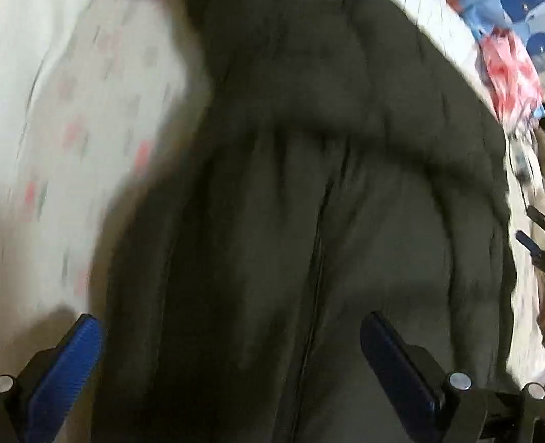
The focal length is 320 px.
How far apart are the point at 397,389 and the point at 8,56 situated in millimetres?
196

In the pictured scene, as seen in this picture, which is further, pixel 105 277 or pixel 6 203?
pixel 105 277

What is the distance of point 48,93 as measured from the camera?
0.115 meters

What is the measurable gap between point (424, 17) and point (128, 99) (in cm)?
75.3

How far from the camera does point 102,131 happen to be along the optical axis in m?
0.142

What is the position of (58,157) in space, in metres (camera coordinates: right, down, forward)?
(-0.098, -0.031, 0.119)

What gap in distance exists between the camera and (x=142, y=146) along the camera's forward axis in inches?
6.20

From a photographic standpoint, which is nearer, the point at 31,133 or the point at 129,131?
the point at 31,133

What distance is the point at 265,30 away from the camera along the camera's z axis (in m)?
0.184

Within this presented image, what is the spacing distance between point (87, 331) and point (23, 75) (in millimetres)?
115

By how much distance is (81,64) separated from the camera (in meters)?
0.137

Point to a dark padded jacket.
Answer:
(321, 173)

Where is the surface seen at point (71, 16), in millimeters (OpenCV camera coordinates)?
(-106, -116, 120)

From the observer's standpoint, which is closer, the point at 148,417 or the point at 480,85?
the point at 148,417

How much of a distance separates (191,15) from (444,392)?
0.272 metres

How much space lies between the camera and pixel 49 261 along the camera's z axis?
110 millimetres

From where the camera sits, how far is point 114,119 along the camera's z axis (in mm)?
148

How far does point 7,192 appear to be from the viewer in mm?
97
